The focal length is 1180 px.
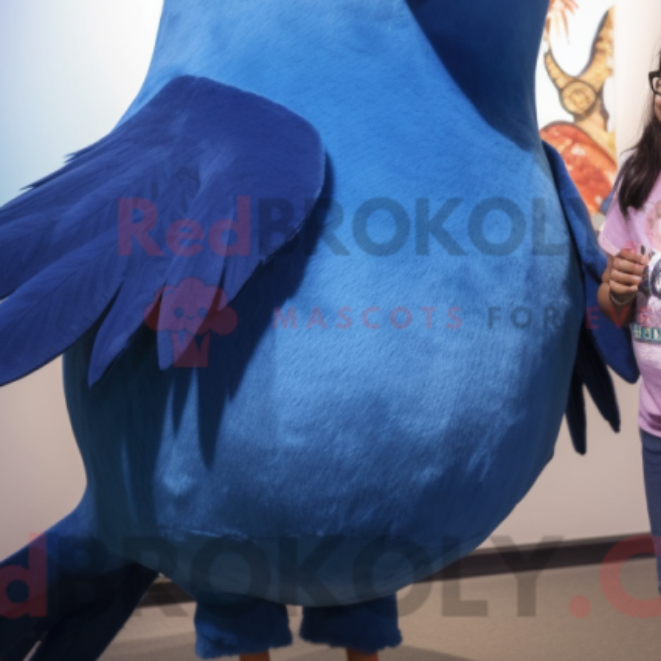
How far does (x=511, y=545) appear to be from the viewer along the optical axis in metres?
3.02

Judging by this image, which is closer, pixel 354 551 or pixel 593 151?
pixel 354 551

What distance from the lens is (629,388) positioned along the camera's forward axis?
302 cm

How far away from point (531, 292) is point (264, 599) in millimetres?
565

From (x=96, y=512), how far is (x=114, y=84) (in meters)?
1.33

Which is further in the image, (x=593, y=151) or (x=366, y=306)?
(x=593, y=151)

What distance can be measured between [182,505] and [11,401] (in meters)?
1.39

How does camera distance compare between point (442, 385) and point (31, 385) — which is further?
point (31, 385)

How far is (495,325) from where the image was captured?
140 centimetres

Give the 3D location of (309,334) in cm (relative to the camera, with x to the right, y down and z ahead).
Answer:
(-2, 0, 136)

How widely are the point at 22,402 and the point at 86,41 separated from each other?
0.82 metres

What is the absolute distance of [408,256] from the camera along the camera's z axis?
1.38 m

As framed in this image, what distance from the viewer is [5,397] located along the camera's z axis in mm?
2714

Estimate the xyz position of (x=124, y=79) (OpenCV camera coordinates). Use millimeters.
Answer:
(-463, -566, 2680)

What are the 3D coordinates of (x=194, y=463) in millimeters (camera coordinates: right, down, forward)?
(-156, 153, 1407)

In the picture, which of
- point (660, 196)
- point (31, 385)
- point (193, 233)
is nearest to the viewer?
point (193, 233)

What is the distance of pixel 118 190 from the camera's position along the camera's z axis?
1.33m

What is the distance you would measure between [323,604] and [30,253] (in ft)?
2.02

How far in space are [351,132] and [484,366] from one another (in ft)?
1.06

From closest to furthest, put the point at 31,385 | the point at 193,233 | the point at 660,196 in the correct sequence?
the point at 193,233 < the point at 660,196 < the point at 31,385

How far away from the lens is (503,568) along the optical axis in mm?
2999

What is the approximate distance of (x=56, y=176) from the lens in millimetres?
1419

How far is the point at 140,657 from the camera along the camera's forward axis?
96.7 inches
